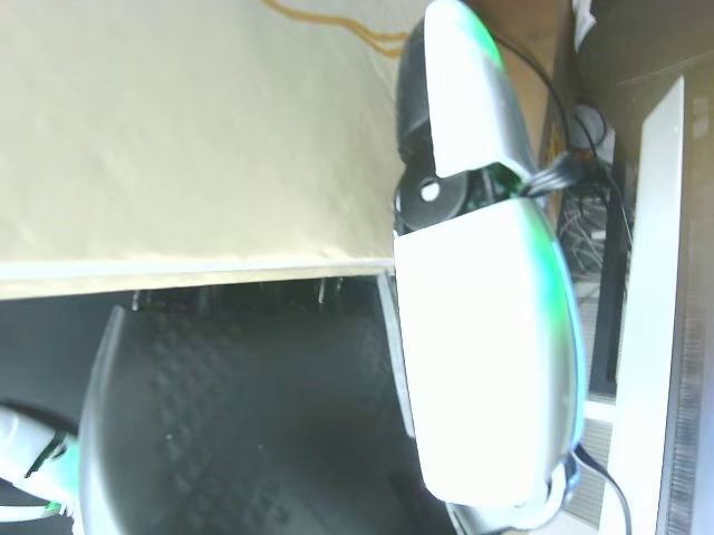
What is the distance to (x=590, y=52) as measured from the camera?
0.669m

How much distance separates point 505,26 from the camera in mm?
670

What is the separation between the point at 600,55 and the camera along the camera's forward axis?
2.170 feet

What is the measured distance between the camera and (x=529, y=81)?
24.24 inches

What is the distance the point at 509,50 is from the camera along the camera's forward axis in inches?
25.64

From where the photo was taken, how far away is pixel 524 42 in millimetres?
641

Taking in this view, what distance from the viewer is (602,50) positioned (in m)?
0.653

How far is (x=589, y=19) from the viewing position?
61.4 cm
